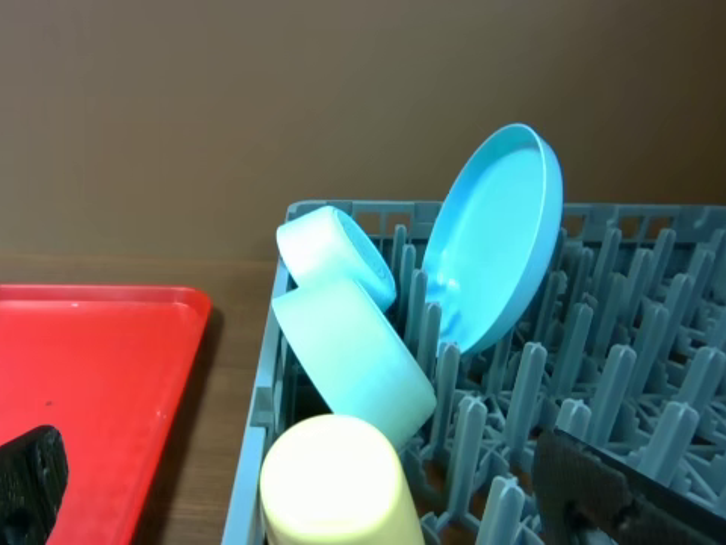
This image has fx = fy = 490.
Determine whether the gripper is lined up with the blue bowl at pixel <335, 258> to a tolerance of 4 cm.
No

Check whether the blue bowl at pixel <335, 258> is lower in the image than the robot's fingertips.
No.

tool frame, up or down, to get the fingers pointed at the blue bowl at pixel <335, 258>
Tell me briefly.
Go down.

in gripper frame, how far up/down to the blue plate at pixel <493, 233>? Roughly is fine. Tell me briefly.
The gripper should go 7 cm down.

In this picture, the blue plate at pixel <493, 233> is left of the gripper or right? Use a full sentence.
Relative to the gripper, the blue plate at pixel <493, 233> is on the right.

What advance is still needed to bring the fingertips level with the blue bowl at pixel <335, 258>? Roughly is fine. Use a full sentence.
In the gripper's forward direction, the gap from the tips to the blue bowl at pixel <335, 258> measures 26 cm.

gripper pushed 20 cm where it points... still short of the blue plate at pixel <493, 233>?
Yes

